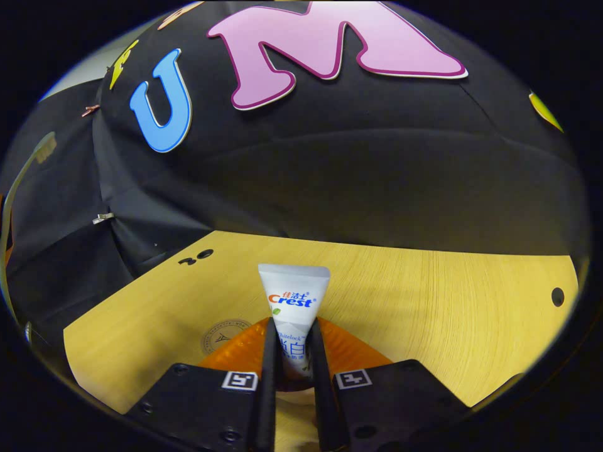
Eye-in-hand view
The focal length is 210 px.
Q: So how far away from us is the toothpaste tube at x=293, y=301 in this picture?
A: Approximately 0.109 m.
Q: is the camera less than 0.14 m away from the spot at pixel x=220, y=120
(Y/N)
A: N
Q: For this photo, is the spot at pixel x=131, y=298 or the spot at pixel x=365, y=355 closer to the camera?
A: The spot at pixel x=365, y=355 is the nearer one.
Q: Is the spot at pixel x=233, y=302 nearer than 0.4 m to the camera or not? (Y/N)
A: Y
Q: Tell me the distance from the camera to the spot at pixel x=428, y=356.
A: It's 0.142 m away.
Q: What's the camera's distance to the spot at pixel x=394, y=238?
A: Roughly 0.363 m from the viewpoint.
